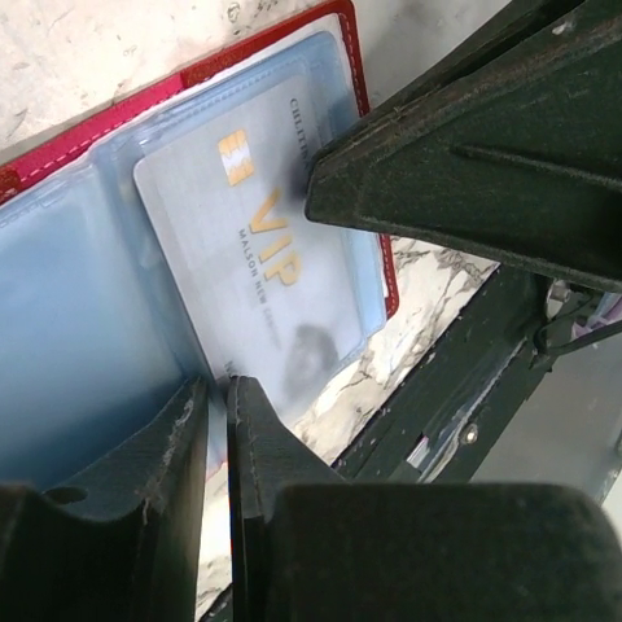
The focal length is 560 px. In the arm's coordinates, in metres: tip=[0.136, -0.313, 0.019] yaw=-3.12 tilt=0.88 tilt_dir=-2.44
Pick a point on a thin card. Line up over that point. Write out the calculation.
Thin card: pixel (257, 259)
Where the gripper would land: (215, 385)
Error right in the image ≈ 0.015 m
Error up in the image ≈ 0.032 m
Image right, in the arm's axes = (cos(yaw), sin(yaw)) = (cos(-3.12), sin(-3.12)) = (-1.000, -0.022)
Image up, in the arm's axes = (-sin(yaw), cos(yaw)) = (0.022, -1.000)
Move = error right * image right + error up * image up = 0.015 * (-1.000, -0.022) + 0.032 * (0.022, -1.000) = (-0.014, -0.032) m
Target = tip + move = (0.136, -0.313) + (-0.014, -0.032) = (0.122, -0.345) m
Distance to move = sqrt((-0.014)^2 + (-0.032)^2) = 0.035 m
Lined up already (within 0.02 m)? 0.035 >= 0.02, so no
